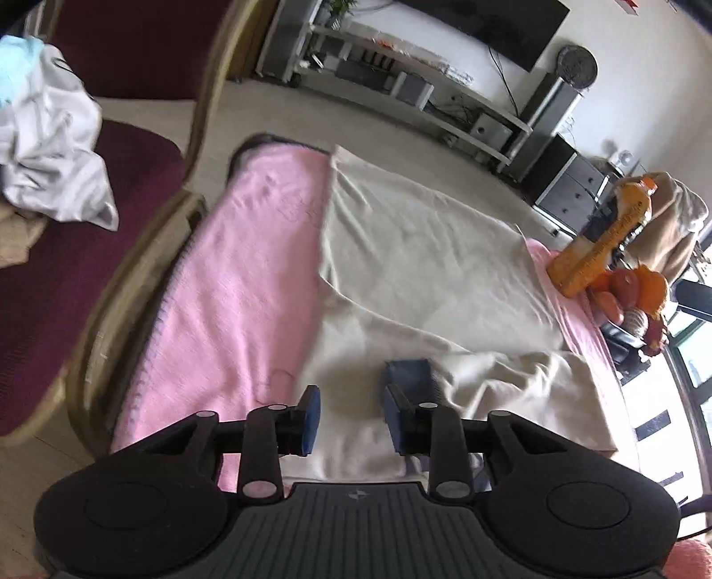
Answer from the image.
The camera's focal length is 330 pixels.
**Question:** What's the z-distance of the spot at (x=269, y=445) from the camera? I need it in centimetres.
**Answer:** 7.7 centimeters

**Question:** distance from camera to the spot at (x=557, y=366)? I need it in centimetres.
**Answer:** 36.1 centimeters

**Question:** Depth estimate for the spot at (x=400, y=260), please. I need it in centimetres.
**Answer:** 38.9 centimeters

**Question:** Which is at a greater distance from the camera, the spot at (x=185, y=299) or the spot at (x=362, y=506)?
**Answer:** the spot at (x=185, y=299)

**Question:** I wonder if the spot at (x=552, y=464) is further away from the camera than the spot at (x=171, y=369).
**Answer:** nope

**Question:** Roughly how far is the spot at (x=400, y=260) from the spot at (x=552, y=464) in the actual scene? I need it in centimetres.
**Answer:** 34.2 centimeters

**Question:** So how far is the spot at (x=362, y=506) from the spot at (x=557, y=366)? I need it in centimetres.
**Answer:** 39.5 centimeters

